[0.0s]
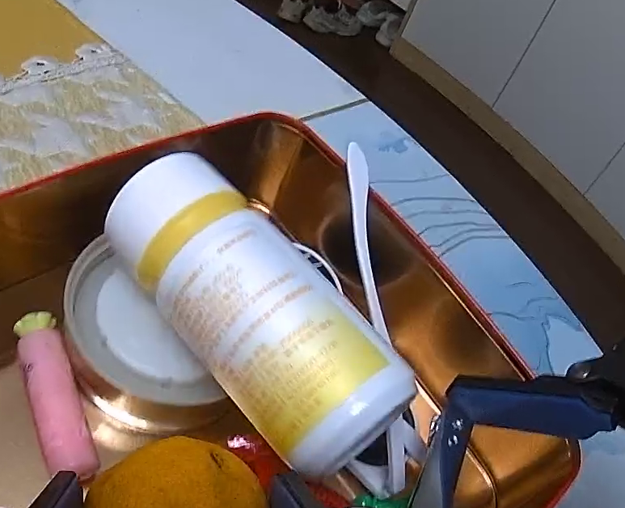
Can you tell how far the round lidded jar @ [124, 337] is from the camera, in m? 0.193 m
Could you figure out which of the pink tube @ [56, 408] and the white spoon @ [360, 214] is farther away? the white spoon
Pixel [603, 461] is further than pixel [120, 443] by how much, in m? 0.093 m
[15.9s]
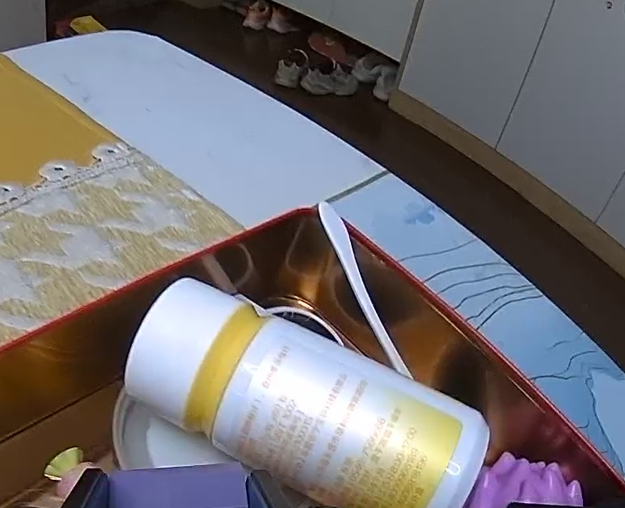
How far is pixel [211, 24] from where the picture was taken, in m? 2.414 m
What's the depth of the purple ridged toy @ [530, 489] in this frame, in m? 0.181 m
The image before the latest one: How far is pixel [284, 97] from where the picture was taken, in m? 0.372 m
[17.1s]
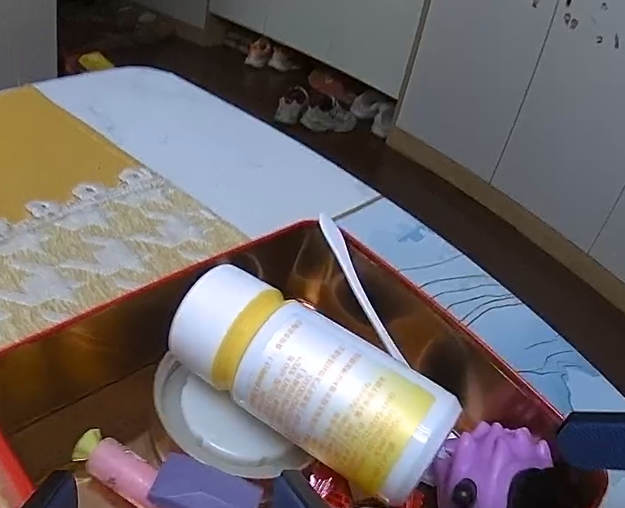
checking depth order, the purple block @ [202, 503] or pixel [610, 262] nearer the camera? the purple block @ [202, 503]
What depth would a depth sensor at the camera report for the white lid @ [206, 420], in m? 0.225 m
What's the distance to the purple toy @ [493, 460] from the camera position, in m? 0.217 m
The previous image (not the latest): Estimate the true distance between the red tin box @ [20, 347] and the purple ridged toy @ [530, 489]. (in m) 0.170 m
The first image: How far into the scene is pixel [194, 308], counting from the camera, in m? 0.170 m
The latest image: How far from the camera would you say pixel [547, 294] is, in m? 1.735 m
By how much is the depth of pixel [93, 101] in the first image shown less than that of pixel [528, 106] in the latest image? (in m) 1.482 m
